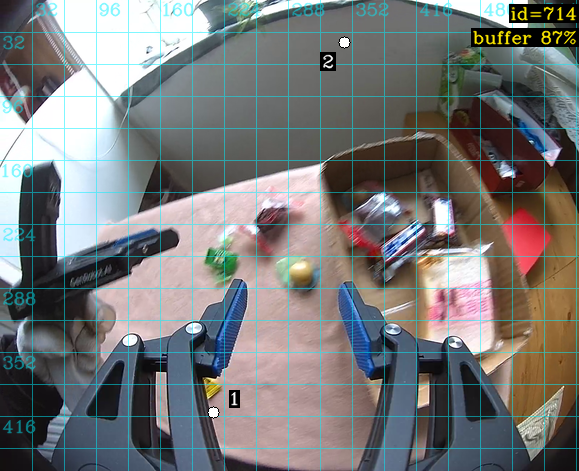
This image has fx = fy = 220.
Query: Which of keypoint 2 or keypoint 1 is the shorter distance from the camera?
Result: keypoint 1
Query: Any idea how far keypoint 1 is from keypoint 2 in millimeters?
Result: roughly 839 mm
